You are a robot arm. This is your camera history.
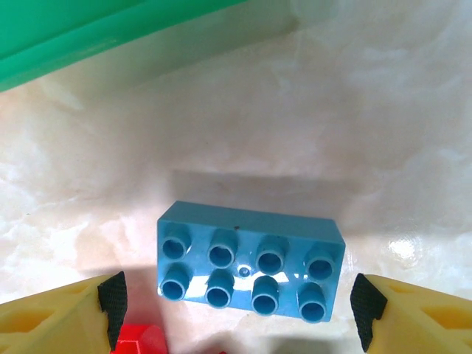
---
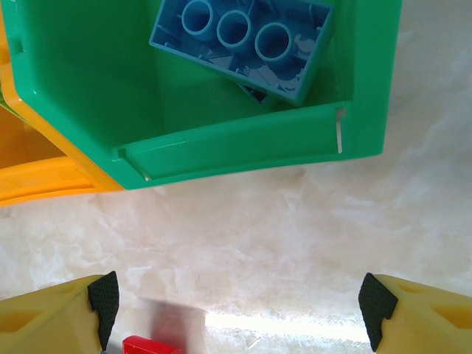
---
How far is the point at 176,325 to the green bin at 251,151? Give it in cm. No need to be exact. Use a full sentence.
Measured point to point, the point at 176,325 and the green bin at 251,151 are 13 cm apart.
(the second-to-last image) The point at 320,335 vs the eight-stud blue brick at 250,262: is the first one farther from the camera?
Yes
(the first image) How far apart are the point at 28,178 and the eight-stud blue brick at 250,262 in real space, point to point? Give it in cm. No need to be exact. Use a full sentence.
The actual distance between the point at 28,178 and the eight-stud blue brick at 250,262 is close to 10 cm.
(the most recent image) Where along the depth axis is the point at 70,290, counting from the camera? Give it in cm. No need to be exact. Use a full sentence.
The camera is separated from the point at 70,290 by 8 cm.
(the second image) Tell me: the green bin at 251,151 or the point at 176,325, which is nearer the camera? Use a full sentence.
Depth-wise, of the green bin at 251,151 and the point at 176,325, the nearer is the green bin at 251,151.
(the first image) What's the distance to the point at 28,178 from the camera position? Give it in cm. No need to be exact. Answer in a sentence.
The camera's distance to the point at 28,178 comes out to 12 cm.
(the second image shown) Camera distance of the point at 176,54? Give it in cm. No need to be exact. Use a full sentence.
The point at 176,54 lies at roughly 11 cm from the camera.
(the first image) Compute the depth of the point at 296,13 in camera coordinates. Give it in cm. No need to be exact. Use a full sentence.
The camera sees the point at 296,13 at a depth of 9 cm.
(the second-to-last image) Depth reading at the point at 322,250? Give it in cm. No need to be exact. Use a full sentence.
The distance between the lens and the point at 322,250 is 10 cm.
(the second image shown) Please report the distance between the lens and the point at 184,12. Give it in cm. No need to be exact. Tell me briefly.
The point at 184,12 is at a depth of 11 cm.
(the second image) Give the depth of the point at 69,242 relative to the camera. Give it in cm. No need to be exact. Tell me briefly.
The depth of the point at 69,242 is 21 cm.
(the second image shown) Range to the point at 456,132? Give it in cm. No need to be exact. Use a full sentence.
The photo places the point at 456,132 at a depth of 13 cm.
